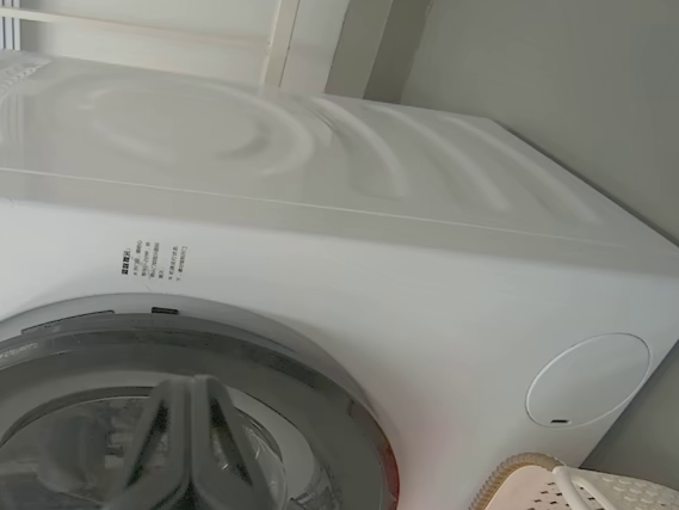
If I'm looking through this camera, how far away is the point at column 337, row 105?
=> 82.5 centimeters
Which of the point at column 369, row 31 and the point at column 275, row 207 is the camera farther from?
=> The point at column 369, row 31
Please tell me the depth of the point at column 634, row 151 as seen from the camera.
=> 70.1 centimeters
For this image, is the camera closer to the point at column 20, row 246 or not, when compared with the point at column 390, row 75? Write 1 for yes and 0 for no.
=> 1
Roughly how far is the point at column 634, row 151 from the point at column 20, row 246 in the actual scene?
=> 60.2 centimeters
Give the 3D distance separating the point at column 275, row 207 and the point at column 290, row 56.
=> 100.6 centimeters
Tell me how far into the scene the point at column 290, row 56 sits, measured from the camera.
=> 138.4 centimeters
